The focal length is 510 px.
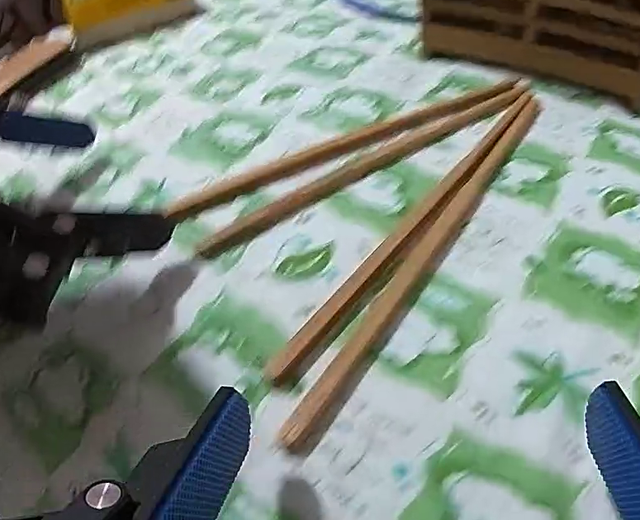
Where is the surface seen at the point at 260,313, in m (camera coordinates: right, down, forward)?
(-0.021, 0.018, 0.175)

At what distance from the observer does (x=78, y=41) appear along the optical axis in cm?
38.9

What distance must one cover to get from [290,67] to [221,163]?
102 millimetres

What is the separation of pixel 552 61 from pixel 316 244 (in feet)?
0.585

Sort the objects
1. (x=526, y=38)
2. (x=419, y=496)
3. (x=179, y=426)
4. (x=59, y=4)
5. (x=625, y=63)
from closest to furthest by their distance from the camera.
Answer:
(x=419, y=496) < (x=179, y=426) < (x=625, y=63) < (x=526, y=38) < (x=59, y=4)

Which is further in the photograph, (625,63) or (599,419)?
(625,63)

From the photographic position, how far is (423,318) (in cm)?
16.4

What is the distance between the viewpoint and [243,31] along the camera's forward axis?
0.364 metres

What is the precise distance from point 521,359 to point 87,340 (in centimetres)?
15.3

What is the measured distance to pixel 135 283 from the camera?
0.194 m

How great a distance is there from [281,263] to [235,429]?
8.6 cm

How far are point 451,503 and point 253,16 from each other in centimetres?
38.8

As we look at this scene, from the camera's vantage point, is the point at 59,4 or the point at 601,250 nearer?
the point at 601,250

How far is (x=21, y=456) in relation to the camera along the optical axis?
143 mm

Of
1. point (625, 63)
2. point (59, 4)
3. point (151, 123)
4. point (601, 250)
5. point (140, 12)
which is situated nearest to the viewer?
point (601, 250)

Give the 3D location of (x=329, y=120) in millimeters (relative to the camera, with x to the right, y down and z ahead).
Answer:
(3, -72, 255)

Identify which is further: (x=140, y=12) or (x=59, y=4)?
(x=59, y=4)

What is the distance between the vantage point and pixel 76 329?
180mm

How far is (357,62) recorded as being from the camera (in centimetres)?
30.0

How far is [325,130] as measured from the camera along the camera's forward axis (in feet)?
0.816

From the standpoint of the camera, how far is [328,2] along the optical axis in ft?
1.263

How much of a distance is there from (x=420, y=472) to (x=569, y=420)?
0.046 m

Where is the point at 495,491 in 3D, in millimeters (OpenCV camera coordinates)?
(44, 62, 119)
